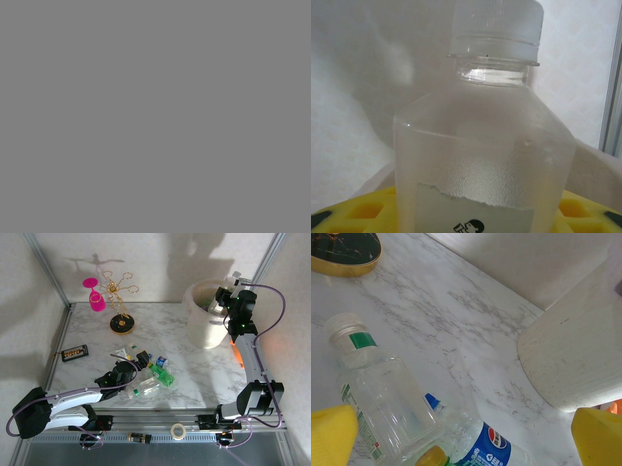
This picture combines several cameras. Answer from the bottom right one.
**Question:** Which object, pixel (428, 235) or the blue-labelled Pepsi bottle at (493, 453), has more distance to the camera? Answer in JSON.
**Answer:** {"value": "pixel (428, 235)"}

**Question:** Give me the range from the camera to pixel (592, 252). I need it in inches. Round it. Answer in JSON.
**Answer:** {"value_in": 23}

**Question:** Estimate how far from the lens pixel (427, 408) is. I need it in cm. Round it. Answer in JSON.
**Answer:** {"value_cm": 20}

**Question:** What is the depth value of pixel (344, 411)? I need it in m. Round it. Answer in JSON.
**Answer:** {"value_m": 0.08}

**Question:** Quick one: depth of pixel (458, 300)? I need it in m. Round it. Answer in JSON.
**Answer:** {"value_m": 0.44}

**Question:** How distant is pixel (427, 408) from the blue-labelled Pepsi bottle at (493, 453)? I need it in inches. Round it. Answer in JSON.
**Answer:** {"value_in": 3}

